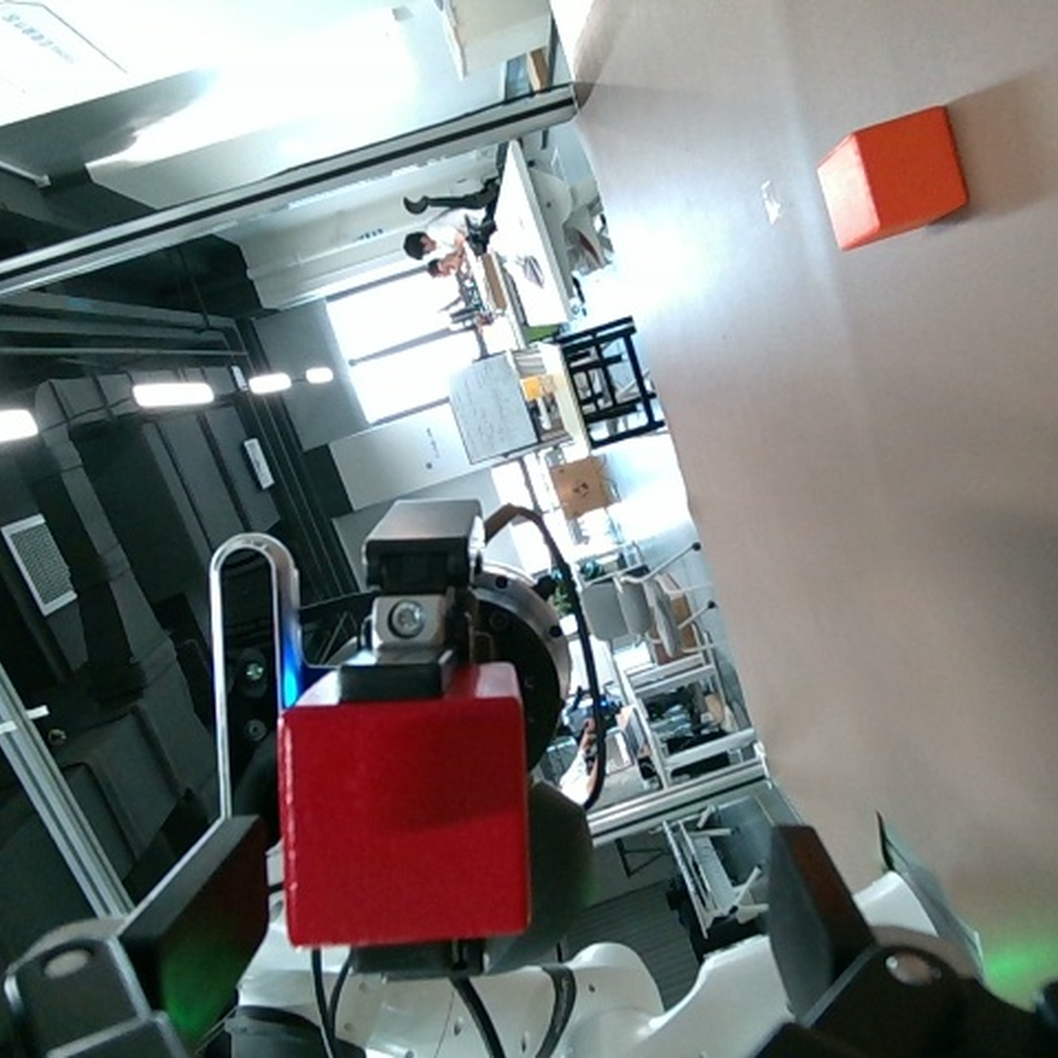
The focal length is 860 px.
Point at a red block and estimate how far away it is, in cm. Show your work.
Position in the image: (893, 177)
Edges: (876, 126), (908, 230)
Size in pixels = √((908 - 876)² + (230 - 126)²) = 109 px
True size ≈ 5.1 cm
Distance from the camera = focal length × true size / size in pixels = 860 × 5.1 / 109 = 40.2 cm
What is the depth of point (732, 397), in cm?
93.5
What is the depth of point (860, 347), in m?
0.586
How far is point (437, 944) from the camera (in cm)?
20.2
